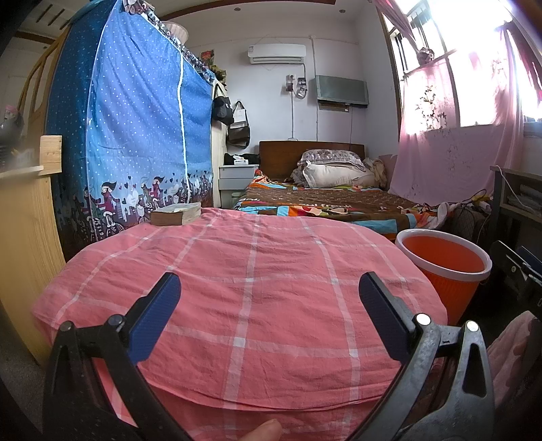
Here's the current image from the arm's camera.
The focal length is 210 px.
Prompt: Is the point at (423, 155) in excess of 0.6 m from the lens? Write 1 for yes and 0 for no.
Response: 1

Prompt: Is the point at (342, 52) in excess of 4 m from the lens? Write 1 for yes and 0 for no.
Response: 0

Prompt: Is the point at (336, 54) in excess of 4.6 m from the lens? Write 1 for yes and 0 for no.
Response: 0

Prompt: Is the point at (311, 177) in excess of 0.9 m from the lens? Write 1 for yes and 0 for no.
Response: 1

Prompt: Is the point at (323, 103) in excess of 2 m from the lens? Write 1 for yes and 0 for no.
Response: 1

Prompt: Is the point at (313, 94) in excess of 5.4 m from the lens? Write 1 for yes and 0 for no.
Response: 0

